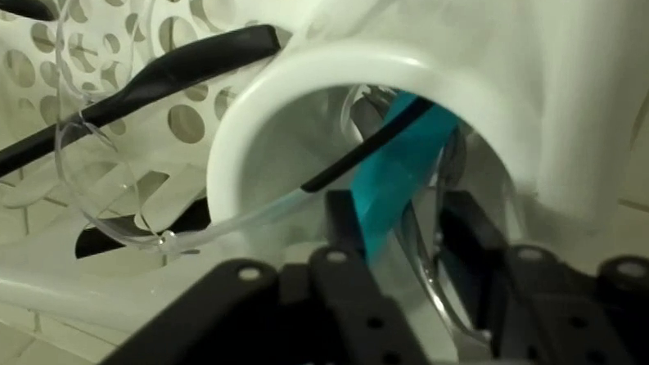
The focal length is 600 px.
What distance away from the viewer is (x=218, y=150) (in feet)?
0.650

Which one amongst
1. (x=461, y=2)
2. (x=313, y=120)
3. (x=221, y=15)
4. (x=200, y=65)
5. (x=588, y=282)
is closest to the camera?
(x=588, y=282)

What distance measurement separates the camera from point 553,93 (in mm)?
157

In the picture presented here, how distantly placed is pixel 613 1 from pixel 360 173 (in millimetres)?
97

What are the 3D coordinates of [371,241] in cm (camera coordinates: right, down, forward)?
(1.6, 2.0, 20.5)

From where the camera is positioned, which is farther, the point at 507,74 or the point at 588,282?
the point at 507,74

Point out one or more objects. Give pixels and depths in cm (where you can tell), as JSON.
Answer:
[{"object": "turquoise utensil", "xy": [390, 187], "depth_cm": 20.9}, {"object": "white cutlery holder", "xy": [363, 56], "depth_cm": 16.8}, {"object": "bent silver utensil handle", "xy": [431, 279]}]

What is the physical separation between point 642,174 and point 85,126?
24.2cm

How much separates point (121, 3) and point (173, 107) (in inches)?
2.31

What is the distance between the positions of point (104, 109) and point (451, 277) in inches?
6.72

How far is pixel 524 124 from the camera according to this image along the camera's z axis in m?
0.162

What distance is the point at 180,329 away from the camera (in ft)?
0.337

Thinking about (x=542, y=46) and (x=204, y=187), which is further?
(x=204, y=187)

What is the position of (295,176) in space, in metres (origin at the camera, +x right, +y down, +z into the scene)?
(-0.011, -0.002, 0.228)

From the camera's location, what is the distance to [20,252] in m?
0.271

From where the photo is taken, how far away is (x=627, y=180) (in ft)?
0.872

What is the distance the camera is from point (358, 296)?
10.9 centimetres

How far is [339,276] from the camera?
120mm
